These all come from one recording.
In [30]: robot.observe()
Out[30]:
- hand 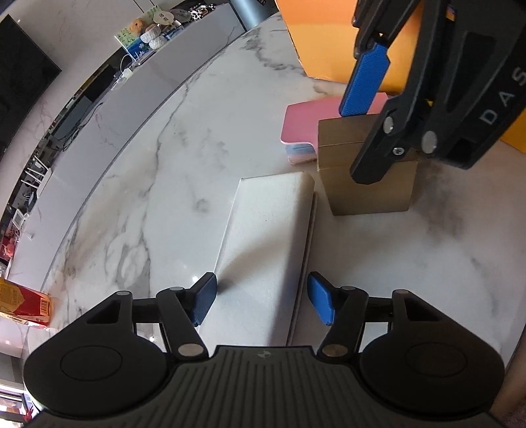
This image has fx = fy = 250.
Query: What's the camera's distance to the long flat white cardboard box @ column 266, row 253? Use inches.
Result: Roughly 6.0 inches.
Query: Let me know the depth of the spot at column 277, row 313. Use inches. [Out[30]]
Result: The depth is 5.3 inches.
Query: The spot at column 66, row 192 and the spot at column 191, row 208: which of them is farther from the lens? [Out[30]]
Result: It's the spot at column 66, row 192.
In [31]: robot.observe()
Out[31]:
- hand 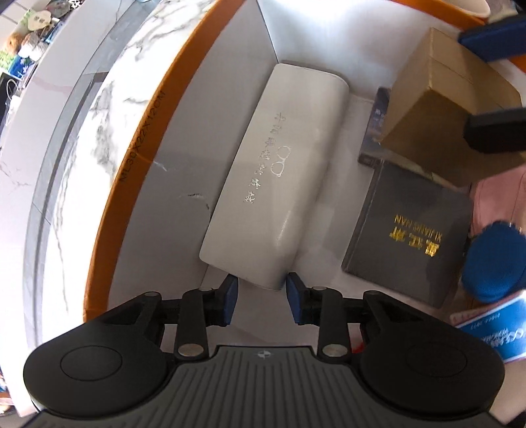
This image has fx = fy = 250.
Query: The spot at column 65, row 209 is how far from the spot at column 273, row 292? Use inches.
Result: I get 10.8 inches.
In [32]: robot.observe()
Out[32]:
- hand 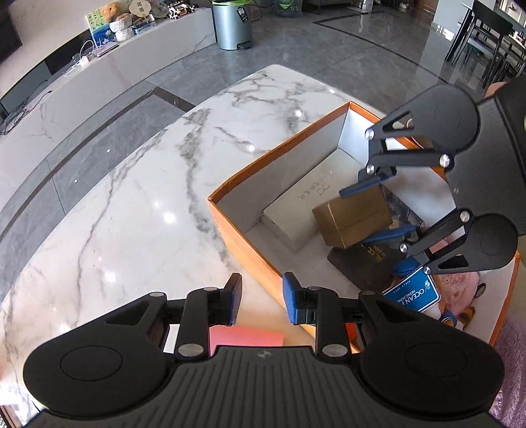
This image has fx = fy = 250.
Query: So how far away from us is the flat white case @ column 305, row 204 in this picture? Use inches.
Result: It's about 11.5 inches away.
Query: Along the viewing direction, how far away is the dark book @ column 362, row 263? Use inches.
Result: Roughly 9.9 inches from the viewpoint.
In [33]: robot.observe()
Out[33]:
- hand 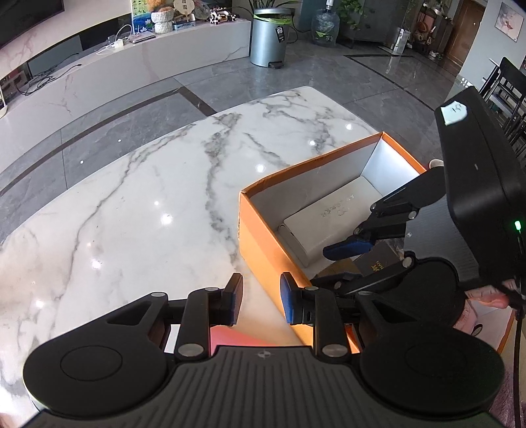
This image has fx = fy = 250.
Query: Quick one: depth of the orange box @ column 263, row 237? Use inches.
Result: It's 7.7 inches away.
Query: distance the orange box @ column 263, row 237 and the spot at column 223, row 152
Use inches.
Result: approx 9.3 inches
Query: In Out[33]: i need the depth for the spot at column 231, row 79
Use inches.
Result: That's 51.9 inches.
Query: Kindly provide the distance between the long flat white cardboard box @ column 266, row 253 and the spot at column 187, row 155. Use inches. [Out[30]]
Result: My estimate is 7.6 inches.
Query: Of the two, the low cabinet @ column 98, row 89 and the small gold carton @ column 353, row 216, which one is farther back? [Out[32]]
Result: The low cabinet sits farther back.
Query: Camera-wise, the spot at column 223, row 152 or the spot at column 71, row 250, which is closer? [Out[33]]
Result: The spot at column 71, row 250 is nearer.
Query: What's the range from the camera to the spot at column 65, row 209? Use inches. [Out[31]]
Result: That's 9.2 inches.
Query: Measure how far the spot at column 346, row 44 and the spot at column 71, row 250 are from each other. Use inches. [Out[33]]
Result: The distance is about 112.0 inches.
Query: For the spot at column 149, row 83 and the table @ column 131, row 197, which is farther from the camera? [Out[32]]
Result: The spot at column 149, row 83, I'd say.
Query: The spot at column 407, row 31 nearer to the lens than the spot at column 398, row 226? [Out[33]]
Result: no
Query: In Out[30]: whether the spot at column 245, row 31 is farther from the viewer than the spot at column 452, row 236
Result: yes
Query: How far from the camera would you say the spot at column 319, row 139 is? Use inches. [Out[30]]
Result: It's 5.5 inches away.
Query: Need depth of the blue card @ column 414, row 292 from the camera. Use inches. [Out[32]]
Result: 7.5 inches, roughly.
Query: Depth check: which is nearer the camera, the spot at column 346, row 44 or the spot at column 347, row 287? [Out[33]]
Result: The spot at column 347, row 287 is nearer the lens.
